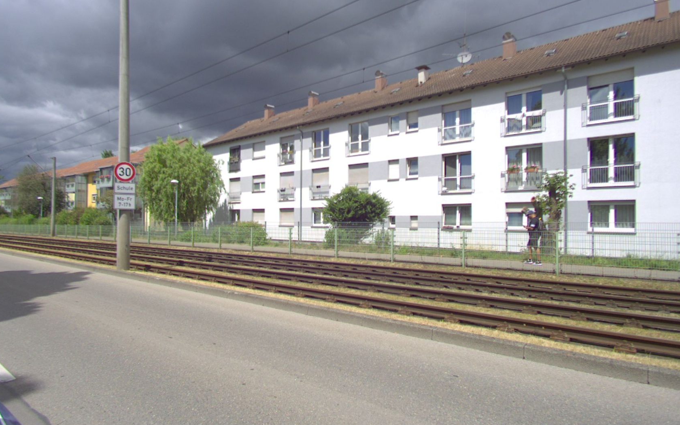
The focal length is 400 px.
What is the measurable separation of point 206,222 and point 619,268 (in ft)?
91.7

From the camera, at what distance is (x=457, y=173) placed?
895 inches

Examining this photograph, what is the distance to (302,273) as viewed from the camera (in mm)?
12451

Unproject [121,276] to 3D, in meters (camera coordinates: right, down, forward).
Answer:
(-5.56, 1.57, 9.95)

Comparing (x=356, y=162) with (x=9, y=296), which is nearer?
(x=9, y=296)

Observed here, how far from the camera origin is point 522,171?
67.5 feet

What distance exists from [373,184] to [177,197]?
607 inches

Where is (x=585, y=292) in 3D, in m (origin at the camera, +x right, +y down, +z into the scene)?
(5.50, 1.75, 9.48)

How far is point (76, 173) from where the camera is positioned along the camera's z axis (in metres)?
63.4

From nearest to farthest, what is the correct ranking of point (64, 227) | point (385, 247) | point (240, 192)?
point (385, 247) → point (240, 192) → point (64, 227)

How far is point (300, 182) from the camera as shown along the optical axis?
3010cm

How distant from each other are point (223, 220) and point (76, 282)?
27.3m

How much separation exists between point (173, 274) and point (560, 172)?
14.4 meters

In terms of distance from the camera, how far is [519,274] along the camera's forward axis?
11.6m

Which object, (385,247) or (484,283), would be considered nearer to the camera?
(484,283)

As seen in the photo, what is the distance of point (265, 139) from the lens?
3287cm

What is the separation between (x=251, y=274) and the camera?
1181 centimetres

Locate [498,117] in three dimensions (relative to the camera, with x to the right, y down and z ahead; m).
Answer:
(8.04, -4.72, 21.19)

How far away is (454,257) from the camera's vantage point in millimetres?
12790

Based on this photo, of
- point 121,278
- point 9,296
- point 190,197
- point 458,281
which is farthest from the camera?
point 190,197

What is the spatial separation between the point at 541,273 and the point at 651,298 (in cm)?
272

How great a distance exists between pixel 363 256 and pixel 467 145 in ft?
31.6
